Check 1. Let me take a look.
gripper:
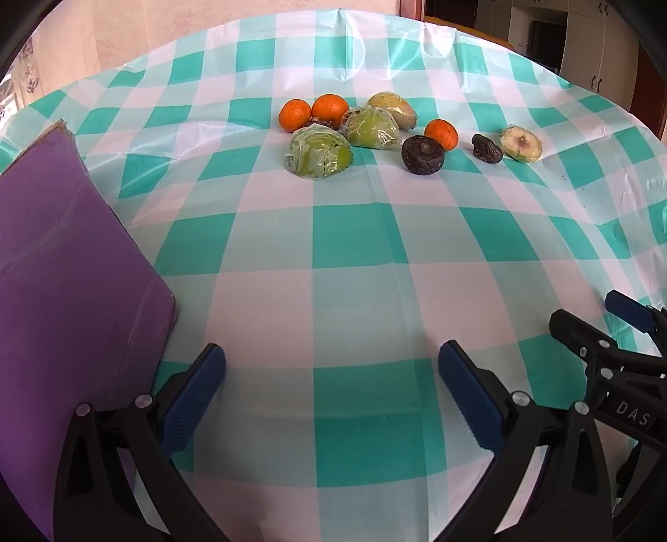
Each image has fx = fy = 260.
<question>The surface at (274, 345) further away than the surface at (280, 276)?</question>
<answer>No.</answer>
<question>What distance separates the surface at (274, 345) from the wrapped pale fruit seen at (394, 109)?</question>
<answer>About 25.8 centimetres.</answer>
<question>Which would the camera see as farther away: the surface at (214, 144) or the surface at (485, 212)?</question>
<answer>The surface at (214, 144).</answer>
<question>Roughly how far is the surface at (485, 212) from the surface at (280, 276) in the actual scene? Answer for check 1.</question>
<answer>About 16.7 centimetres.</answer>
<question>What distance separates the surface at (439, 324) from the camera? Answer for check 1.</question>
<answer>About 12.4 centimetres.</answer>
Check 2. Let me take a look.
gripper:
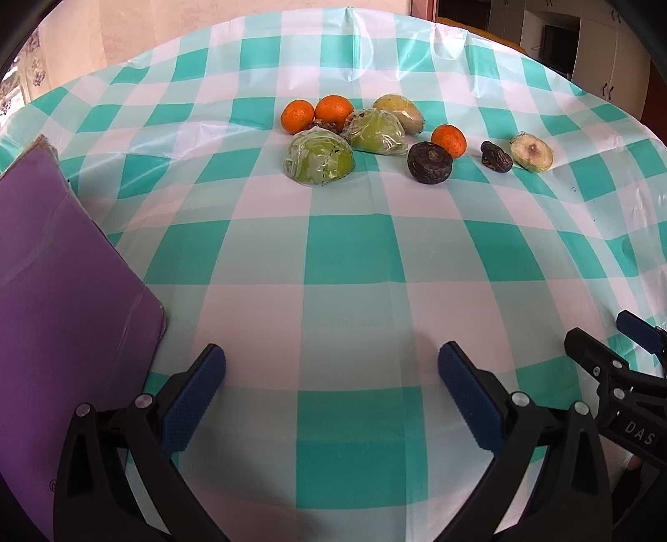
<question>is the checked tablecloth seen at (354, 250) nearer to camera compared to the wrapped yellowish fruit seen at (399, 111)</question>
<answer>Yes.</answer>
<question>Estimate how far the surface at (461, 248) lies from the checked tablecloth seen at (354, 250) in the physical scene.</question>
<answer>About 7.3 centimetres.</answer>
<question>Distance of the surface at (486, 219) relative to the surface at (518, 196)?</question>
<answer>About 7.6 centimetres.</answer>
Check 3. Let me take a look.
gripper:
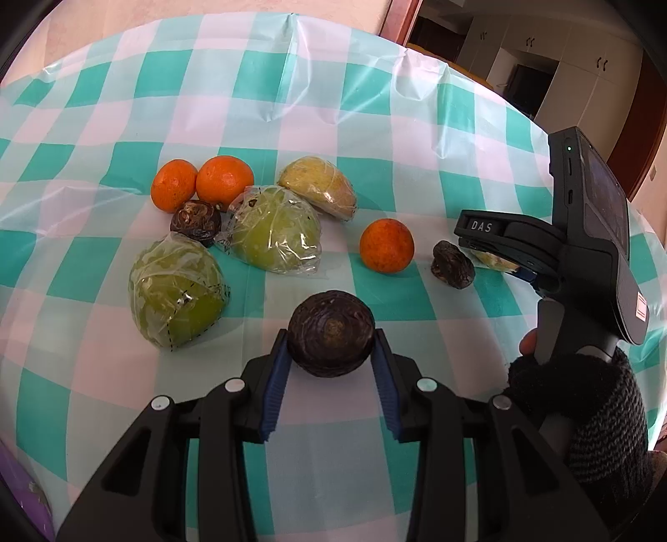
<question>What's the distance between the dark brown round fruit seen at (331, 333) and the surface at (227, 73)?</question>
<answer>About 25.8 centimetres.</answer>
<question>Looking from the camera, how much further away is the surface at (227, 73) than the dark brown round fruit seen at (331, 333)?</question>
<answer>About 7.2 centimetres.</answer>
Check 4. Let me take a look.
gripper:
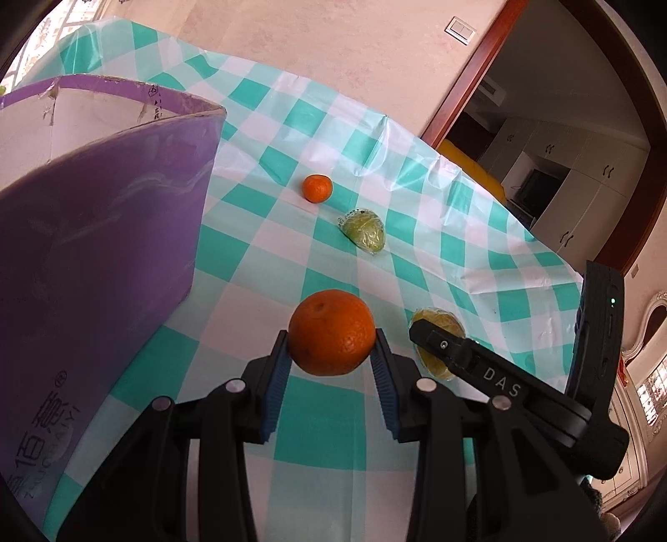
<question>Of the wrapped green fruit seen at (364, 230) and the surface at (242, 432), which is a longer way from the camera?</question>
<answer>The wrapped green fruit seen at (364, 230).</answer>
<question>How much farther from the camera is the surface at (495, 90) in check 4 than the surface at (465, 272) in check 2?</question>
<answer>267.7 centimetres.</answer>
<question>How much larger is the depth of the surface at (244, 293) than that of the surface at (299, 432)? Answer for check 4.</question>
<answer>About 5.8 centimetres.</answer>
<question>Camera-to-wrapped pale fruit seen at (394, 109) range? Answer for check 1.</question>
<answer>About 23.1 centimetres.</answer>
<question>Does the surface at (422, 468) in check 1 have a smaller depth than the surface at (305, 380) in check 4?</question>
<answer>Yes.</answer>
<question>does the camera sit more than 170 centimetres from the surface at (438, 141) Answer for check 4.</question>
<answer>No.</answer>
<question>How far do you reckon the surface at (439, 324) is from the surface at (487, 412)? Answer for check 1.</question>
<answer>About 6.4 centimetres.</answer>
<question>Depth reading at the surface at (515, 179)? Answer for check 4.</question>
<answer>About 257.1 centimetres.</answer>
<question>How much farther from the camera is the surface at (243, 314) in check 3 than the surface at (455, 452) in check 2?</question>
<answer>5.0 centimetres.</answer>
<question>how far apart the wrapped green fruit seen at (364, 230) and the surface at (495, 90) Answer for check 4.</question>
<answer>About 477.1 centimetres.</answer>
